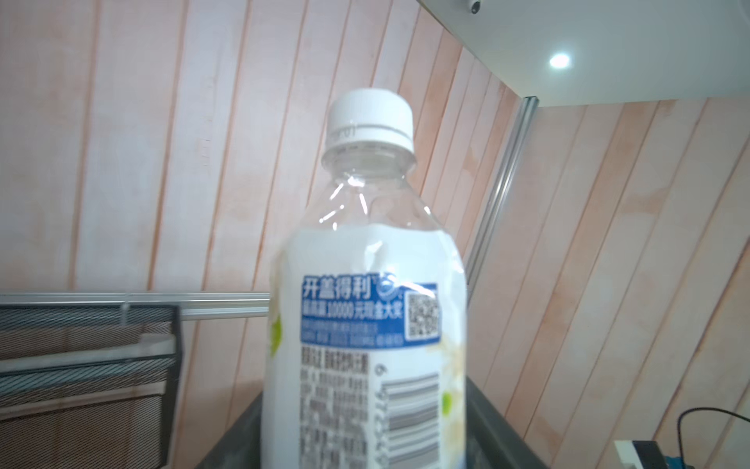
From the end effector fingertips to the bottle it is 0.038m.
